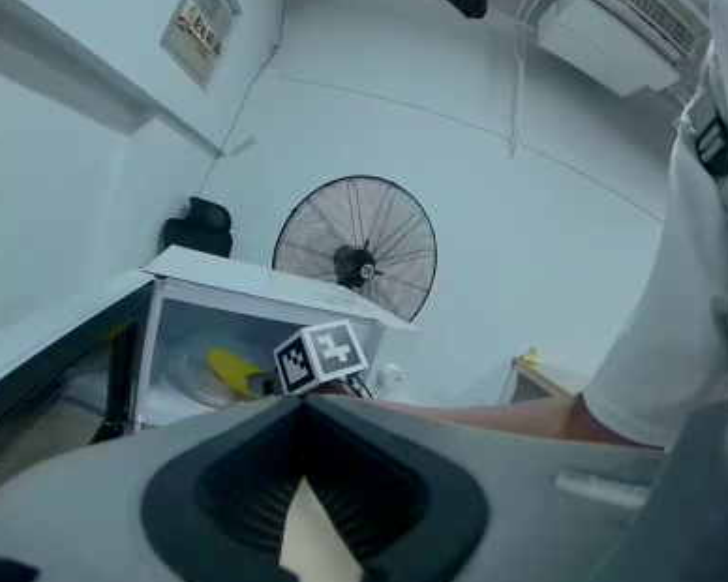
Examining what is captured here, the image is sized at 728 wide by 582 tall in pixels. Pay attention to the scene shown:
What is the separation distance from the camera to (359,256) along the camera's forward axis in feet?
4.034

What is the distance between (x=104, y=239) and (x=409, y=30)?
7.531 feet

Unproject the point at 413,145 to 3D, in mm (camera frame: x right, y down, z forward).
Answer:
(343, -904, 1681)

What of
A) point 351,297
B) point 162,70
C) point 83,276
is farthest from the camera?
point 83,276

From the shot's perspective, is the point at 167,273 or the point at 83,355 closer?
the point at 83,355

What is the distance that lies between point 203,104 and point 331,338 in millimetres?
1472

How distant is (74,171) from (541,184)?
2598 mm

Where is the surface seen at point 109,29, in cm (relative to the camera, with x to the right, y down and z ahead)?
(-73.0, -80.9, 41.9)

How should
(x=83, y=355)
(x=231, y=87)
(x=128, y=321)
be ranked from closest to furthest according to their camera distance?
(x=83, y=355)
(x=128, y=321)
(x=231, y=87)

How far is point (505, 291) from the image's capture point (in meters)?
1.897

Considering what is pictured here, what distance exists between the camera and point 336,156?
64.69 inches

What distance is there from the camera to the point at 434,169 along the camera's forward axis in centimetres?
171.7

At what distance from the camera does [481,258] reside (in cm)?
183.8

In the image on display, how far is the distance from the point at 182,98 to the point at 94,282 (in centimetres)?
95.5

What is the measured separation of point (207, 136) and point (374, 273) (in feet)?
3.833

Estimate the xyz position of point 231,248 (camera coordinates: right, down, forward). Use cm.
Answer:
(-84.0, -26.6, 166.0)

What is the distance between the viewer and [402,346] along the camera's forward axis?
481mm

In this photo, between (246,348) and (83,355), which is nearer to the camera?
(83,355)

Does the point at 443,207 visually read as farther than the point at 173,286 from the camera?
Yes

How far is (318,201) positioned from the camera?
3.549 feet

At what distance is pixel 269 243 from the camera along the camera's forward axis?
1674 millimetres

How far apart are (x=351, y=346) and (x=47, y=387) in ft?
0.923

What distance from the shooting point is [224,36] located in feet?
3.363
